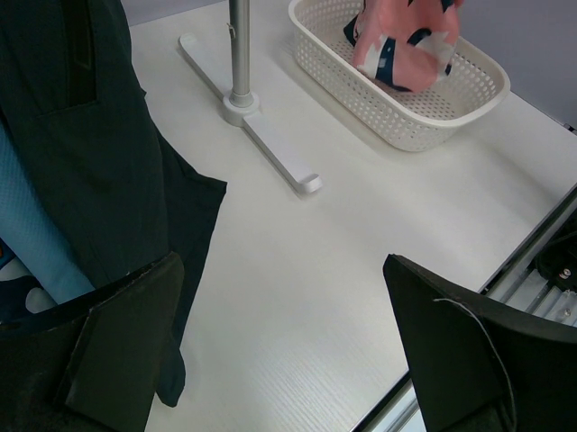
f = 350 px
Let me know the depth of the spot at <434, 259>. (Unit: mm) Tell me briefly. The range from the camera to the spot at <434, 259> is 453 mm.
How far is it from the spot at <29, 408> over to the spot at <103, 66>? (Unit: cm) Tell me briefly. Taking depth into account, the spot at <29, 408> and the spot at <103, 66> are 15.2 cm apart.
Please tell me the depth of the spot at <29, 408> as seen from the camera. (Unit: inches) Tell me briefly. From the viewpoint of this photo, the spot at <29, 408> is 2.6 in away.
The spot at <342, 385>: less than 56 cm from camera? Yes.
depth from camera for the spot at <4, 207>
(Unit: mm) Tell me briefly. The spot at <4, 207> appears at a camera distance of 163 mm.
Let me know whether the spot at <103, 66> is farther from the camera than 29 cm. No.
